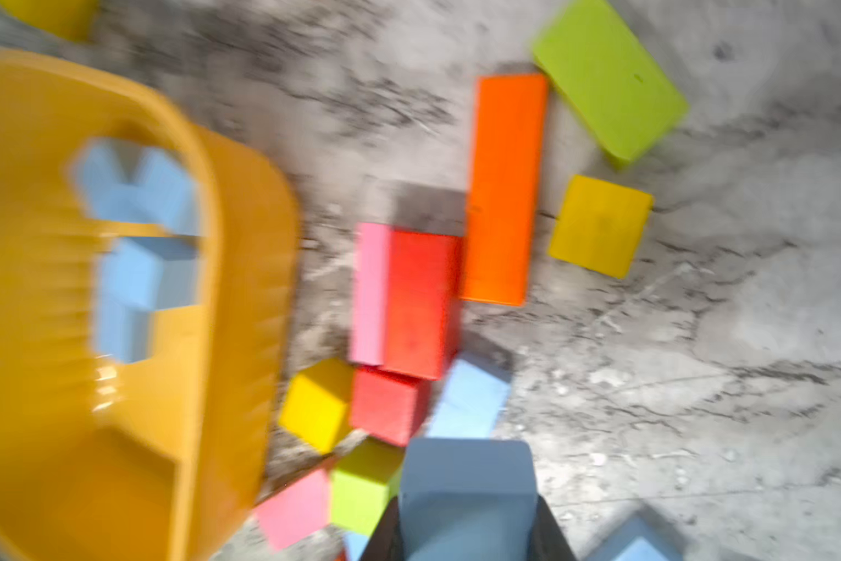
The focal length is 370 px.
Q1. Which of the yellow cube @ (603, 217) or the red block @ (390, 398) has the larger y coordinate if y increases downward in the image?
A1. the red block

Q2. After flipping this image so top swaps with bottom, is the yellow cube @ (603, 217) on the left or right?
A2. right

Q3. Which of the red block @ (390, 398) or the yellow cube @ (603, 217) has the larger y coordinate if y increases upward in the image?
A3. the yellow cube

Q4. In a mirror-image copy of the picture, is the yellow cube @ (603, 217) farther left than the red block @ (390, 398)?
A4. yes

